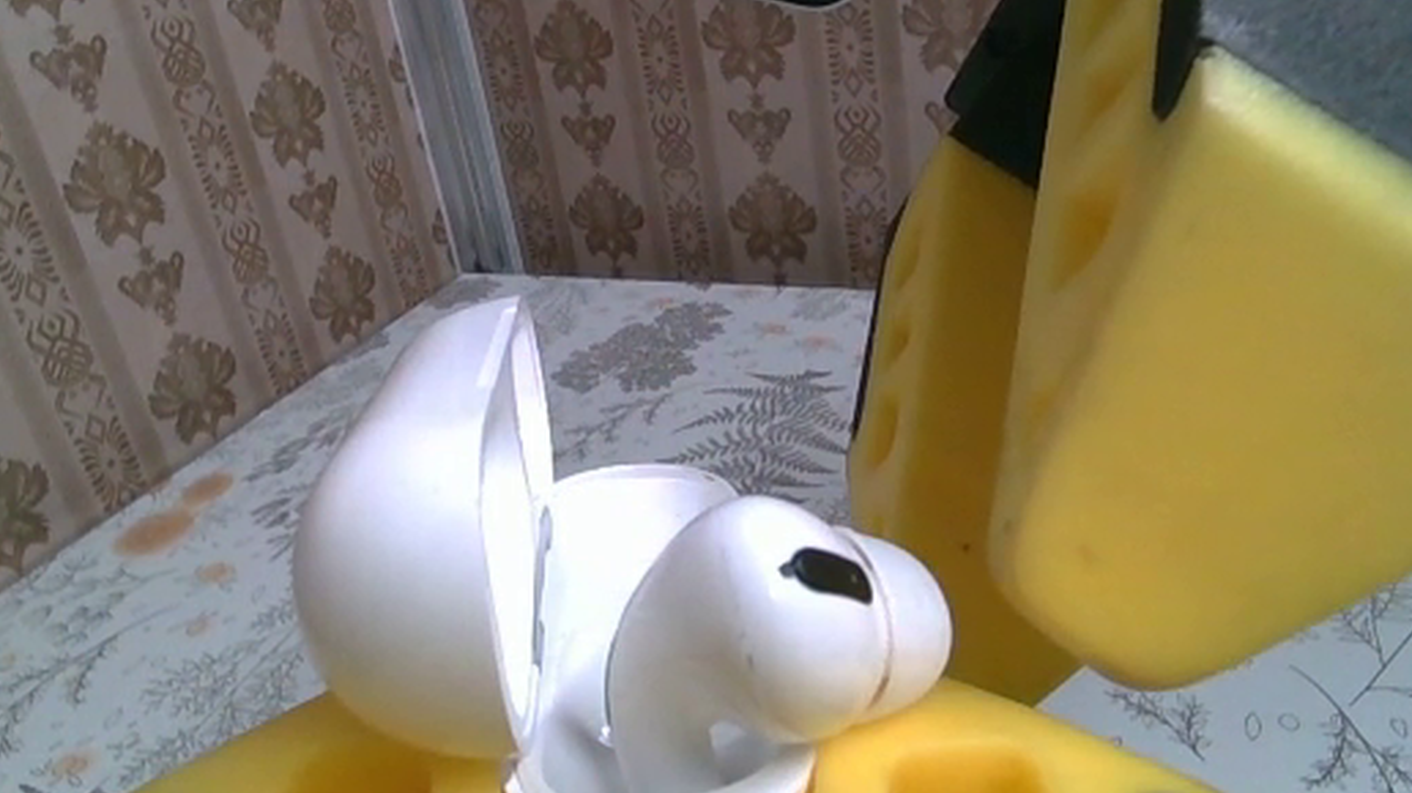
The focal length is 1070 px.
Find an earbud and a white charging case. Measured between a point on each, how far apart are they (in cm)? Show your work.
Earbud: at (775, 624), depth ~ 6.5 cm
White charging case: at (463, 583), depth ~ 6.4 cm
Gap in the image plane ~ 1.9 cm
Depth gap = 6.5 - 6.4 = 0.1 cm
Straight-line distance = sqrt(gap in the image plane**2 + depth gap**2) = sqrt(1.9**2 + 0.1**2) = 1.9 cm
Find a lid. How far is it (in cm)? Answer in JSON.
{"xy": [422, 531], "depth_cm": 6.5}
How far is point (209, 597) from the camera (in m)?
0.502
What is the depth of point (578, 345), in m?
0.689
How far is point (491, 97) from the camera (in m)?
0.855
